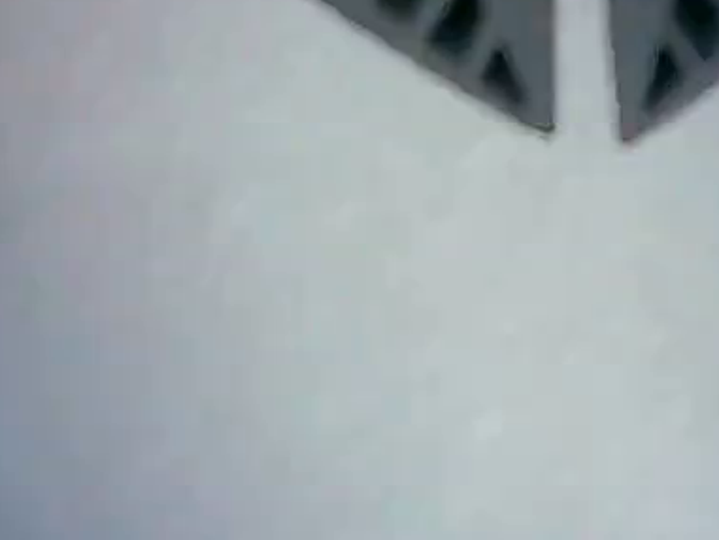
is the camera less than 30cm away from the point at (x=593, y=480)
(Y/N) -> Y
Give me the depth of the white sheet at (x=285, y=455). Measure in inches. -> Around 7.2in
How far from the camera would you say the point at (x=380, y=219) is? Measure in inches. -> Around 8.4in
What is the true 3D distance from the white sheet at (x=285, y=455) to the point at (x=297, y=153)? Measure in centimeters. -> Around 8.2cm
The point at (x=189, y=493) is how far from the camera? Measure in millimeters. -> Around 179mm
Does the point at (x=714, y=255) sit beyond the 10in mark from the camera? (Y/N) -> N
